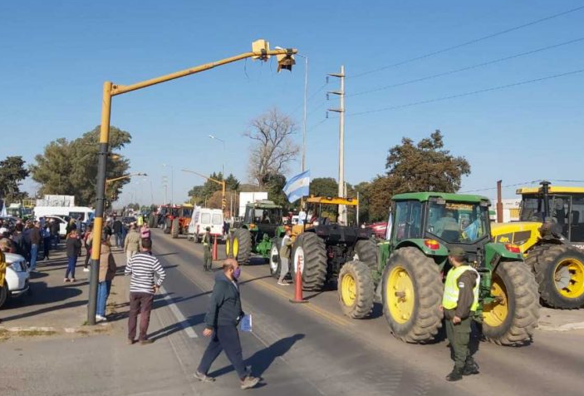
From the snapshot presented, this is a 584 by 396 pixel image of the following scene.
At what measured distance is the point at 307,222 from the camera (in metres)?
15.7

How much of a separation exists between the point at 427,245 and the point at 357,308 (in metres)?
2.36

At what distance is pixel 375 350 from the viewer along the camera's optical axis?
8.20 m

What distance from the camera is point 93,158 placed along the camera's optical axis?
77350mm

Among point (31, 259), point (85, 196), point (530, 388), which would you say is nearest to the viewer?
point (530, 388)

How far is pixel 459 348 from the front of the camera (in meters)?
6.75

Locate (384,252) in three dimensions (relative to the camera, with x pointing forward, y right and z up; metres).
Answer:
(10.89, 1.93, -1.14)

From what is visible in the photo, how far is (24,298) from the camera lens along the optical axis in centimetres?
1242

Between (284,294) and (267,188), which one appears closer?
(284,294)

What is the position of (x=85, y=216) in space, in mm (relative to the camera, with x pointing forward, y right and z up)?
(40014, -15738, -1434)

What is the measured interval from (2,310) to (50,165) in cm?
7046

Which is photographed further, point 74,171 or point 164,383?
point 74,171

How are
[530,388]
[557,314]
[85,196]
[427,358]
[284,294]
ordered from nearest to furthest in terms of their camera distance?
[530,388] < [427,358] < [557,314] < [284,294] < [85,196]

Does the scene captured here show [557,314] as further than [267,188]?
No

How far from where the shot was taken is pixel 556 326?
411 inches

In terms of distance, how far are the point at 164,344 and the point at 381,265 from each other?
188 inches

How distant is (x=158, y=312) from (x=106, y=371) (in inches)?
172

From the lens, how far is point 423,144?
1809 inches

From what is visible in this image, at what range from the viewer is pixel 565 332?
10.2 metres

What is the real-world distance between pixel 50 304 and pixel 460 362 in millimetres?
9246

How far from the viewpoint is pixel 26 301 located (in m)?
12.1

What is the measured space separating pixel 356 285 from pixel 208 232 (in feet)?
31.6

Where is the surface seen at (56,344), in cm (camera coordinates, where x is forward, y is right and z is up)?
(839, -377, -235)
